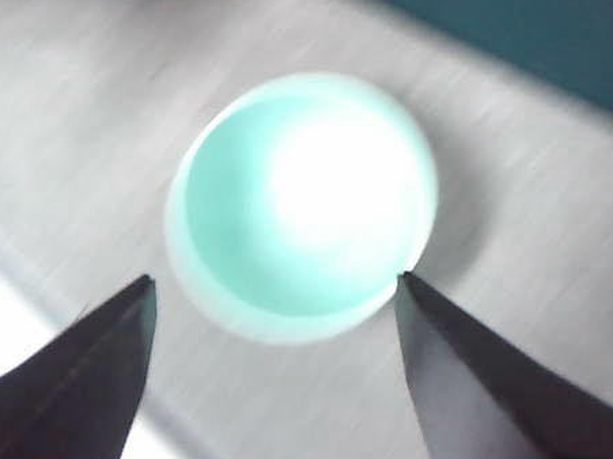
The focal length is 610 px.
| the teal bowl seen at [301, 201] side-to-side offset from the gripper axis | Right by 14 mm |
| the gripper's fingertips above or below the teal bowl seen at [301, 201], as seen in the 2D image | Below |
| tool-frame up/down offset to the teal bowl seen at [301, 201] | Down by 77 mm |
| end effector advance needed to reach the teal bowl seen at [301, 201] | 196 mm |
